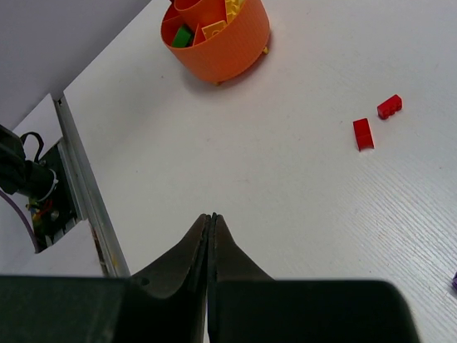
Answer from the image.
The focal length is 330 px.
If someone pokes the left side of the yellow lego near (211, 30) from the camera's perspective, does it slide closer or farther with respect to the tiny red lego near (392, 105)?
Answer:
closer
Going straight to the yellow lego near (211, 30) from the tiny red lego near (392, 105), does the wrist move toward the image's left or right side?
Answer:
left
If pixel rows were numbered from the bottom of the photo upward, which of the tiny red lego near (392, 105) or the yellow lego near (211, 30) would sit on a lower-numbered row?
Answer:
the tiny red lego
